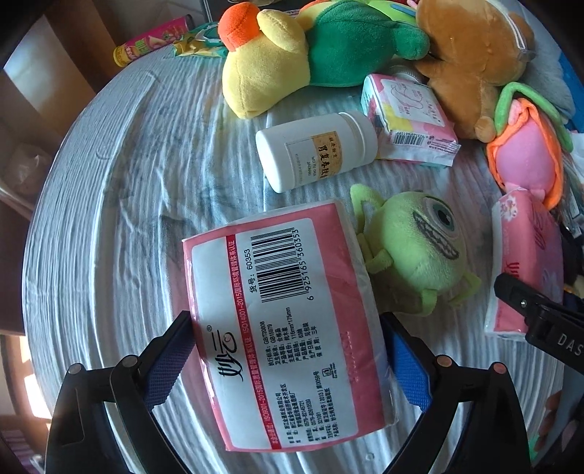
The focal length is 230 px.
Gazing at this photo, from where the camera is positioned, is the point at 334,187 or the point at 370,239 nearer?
the point at 370,239

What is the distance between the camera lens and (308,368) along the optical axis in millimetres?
86

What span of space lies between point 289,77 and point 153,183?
0.506 ft

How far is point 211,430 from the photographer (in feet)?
0.381

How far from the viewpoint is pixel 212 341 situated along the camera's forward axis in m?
0.092

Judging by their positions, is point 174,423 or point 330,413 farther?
point 174,423

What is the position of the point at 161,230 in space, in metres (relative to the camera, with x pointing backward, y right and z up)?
(-0.161, -0.102, 0.015)

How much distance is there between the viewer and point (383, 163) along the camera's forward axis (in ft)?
0.544

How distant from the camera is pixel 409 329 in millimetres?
131

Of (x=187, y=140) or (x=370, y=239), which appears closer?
(x=370, y=239)

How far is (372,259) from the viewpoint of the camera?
0.372ft

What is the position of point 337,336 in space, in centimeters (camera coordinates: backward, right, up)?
(-8.9, 2.1, -3.7)

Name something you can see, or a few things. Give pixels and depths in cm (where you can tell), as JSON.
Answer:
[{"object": "white pill bottle", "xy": [314, 150], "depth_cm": 12.7}, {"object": "wipes pack", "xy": [409, 120], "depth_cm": 13.0}, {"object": "brown plush", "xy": [471, 55]}, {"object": "snack tube", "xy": [153, 40]}, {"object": "pink tissue pack", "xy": [288, 321], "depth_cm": 9.2}, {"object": "green one-eyed plush", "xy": [420, 252], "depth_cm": 9.3}]

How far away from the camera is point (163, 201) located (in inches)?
6.65

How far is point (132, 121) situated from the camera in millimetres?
211

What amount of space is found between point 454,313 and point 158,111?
0.372 m

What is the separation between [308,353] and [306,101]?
0.716ft

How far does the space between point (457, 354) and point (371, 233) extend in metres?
0.122
